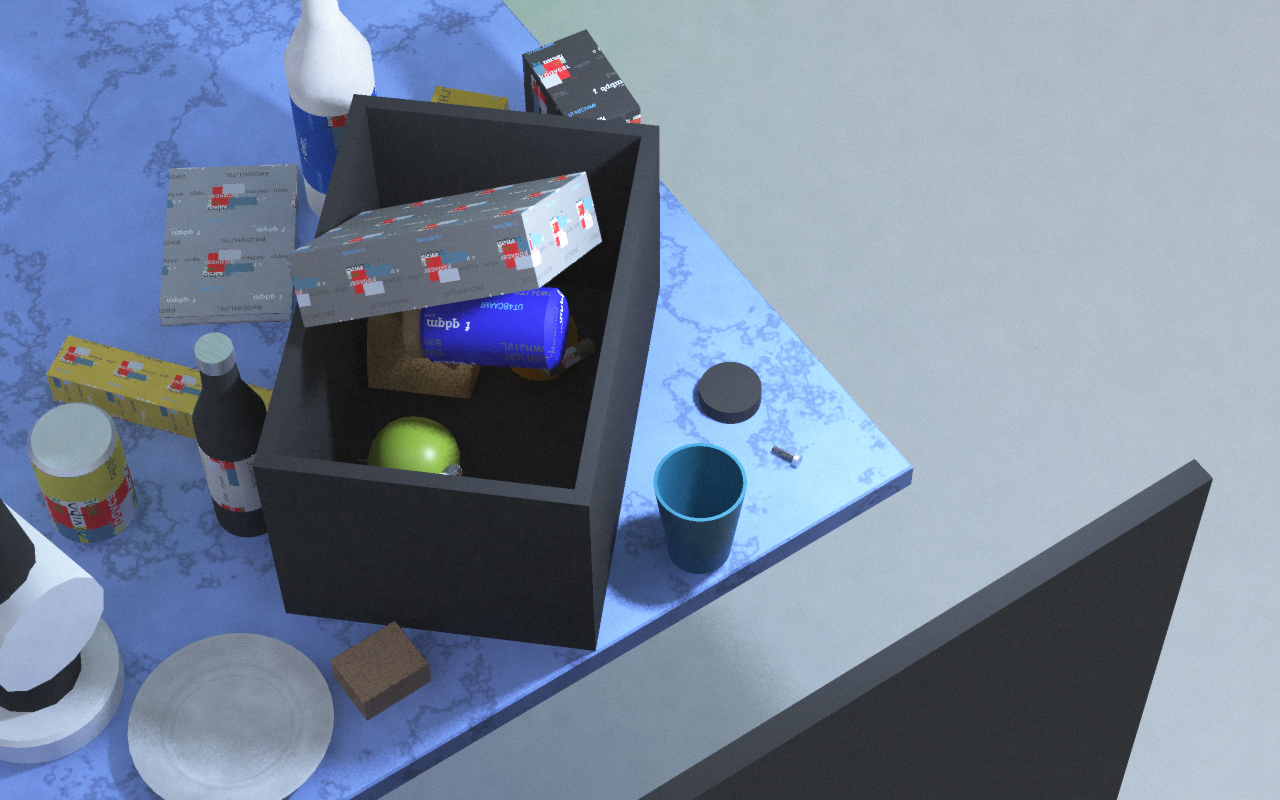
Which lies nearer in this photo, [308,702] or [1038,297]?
[308,702]

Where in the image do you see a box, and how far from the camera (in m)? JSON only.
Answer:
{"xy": [445, 250], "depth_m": 2.062}

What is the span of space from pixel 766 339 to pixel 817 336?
3.274ft

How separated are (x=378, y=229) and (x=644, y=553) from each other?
0.368 metres

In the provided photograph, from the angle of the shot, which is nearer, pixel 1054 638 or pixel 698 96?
pixel 1054 638

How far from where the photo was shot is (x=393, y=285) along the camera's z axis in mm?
2083

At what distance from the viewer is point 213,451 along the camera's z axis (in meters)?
2.185

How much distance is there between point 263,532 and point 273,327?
218 mm

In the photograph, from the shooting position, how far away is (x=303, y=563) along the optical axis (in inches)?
85.56

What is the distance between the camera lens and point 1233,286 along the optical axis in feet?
11.258

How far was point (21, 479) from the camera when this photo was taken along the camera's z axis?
232.3cm

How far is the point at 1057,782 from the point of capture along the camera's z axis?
2.187 meters

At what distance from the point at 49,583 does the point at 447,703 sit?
0.350m

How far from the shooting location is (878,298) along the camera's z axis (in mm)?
3426

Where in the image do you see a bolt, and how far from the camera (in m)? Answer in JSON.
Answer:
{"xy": [788, 455], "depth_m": 2.321}

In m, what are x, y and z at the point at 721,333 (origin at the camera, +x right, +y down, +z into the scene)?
(0.072, -0.059, 2.405)

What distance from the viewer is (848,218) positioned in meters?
3.500

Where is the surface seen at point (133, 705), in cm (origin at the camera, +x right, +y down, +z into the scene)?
(-40.8, 24.6, 218.0)

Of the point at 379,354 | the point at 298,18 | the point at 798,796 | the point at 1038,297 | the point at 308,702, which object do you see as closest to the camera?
the point at 798,796
